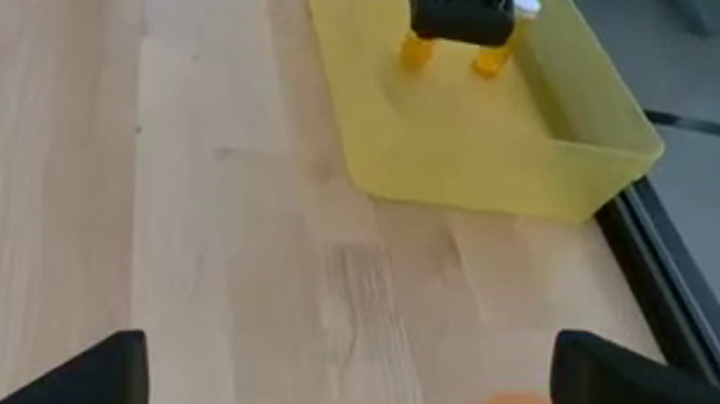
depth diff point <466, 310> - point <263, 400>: 3.3 in
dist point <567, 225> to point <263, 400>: 10.0 in
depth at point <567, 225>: 20.0 in
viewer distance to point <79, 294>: 13.5 in
